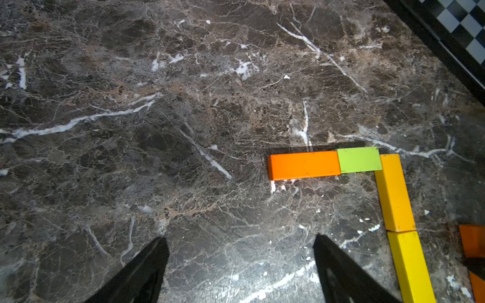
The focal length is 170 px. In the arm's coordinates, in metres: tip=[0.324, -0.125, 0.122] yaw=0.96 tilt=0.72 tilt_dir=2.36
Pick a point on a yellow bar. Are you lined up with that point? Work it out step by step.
Yellow bar: at (410, 263)
Going straight down, the gripper lands at: (225, 216)
Offset right in the picture: about 0.219 m
Offset up in the picture: about -0.053 m
Picture right, in the arm's axes = (cos(yaw), sin(yaw)) = (cos(0.96), sin(0.96)) = (0.574, 0.819)
Picture up, in the arm's axes = (-sin(yaw), cos(yaw)) = (-0.819, 0.574)
Move = offset right * picture right + offset up * picture up = 0.219 * (0.574, 0.819) + (-0.053) * (-0.819, 0.574) = (0.169, 0.149) m
Target = tip + move = (0.324, -0.125) + (0.169, 0.149) = (0.493, 0.024) m
Length of the move = sqrt(0.169^2 + 0.149^2) = 0.225 m
Lined up (within 0.02 m)? 0.225 >= 0.02, so no
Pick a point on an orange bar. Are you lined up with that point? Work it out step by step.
Orange bar: at (300, 165)
Going straight down, the gripper lands at: (225, 216)
Offset right in the picture: about 0.089 m
Offset up in the picture: about 0.054 m
Picture right, in the arm's axes = (cos(yaw), sin(yaw)) = (cos(0.96), sin(0.96)) = (0.574, 0.819)
Picture up, in the arm's axes = (-sin(yaw), cos(yaw)) = (-0.819, 0.574)
Move = offset right * picture right + offset up * picture up = 0.089 * (0.574, 0.819) + 0.054 * (-0.819, 0.574) = (0.007, 0.104) m
Target = tip + move = (0.324, -0.125) + (0.007, 0.104) = (0.331, -0.021) m
Length of the move = sqrt(0.007^2 + 0.104^2) = 0.104 m
Lined up (within 0.02 m)? 0.104 >= 0.02, so no
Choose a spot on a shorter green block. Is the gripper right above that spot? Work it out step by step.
Shorter green block: at (357, 159)
Going straight down, the gripper lands at: (225, 216)
Offset right in the picture: about 0.168 m
Offset up in the picture: about 0.062 m
Picture right, in the arm's axes = (cos(yaw), sin(yaw)) = (cos(0.96), sin(0.96)) = (0.574, 0.819)
Picture up, in the arm's axes = (-sin(yaw), cos(yaw)) = (-0.819, 0.574)
Move = offset right * picture right + offset up * picture up = 0.168 * (0.574, 0.819) + 0.062 * (-0.819, 0.574) = (0.046, 0.173) m
Target = tip + move = (0.324, -0.125) + (0.046, 0.173) = (0.370, 0.048) m
Length of the move = sqrt(0.046^2 + 0.173^2) = 0.179 m
Lined up (within 0.02 m)? 0.179 >= 0.02, so no
